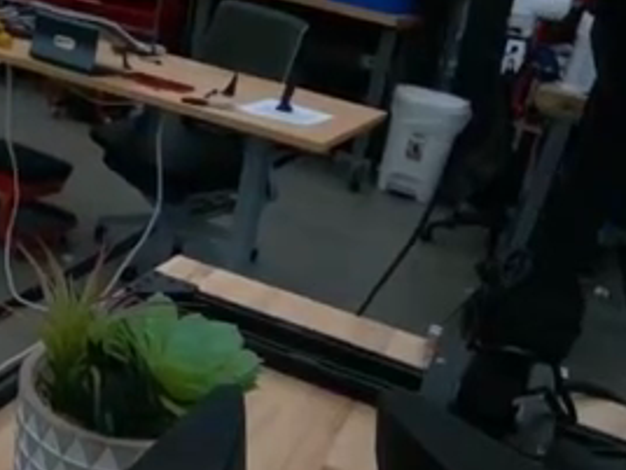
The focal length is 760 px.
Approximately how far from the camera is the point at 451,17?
5328 millimetres

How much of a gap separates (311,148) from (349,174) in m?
3.143

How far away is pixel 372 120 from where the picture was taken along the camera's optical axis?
116.46 inches

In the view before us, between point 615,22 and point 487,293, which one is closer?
point 615,22

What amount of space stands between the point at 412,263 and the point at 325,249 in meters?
0.486

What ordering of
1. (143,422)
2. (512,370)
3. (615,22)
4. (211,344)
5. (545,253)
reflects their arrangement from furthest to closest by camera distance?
(512,370) > (545,253) > (615,22) > (211,344) > (143,422)

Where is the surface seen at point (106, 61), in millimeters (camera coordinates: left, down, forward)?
(789, -653, 2871)

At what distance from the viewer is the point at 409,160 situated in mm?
5275

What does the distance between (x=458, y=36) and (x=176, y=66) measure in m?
2.664

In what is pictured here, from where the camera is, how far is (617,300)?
137.57 inches

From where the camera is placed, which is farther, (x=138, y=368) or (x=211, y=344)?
(x=211, y=344)

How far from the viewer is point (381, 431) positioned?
0.326ft

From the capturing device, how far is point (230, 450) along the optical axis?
8.2cm

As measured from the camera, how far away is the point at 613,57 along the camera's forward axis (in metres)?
0.556

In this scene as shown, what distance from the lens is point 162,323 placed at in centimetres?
44.1

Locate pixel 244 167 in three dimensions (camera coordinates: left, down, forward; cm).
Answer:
(27.0, -25.5, 291.6)

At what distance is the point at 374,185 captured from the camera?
540.1cm

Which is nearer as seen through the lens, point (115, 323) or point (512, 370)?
point (115, 323)

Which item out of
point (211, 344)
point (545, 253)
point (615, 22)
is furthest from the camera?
point (545, 253)

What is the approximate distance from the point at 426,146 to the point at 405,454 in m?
5.219

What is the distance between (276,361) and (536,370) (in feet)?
0.819

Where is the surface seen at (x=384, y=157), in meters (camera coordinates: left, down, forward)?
(-0.476, -0.521, 5.361)

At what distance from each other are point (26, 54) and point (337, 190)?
2726mm
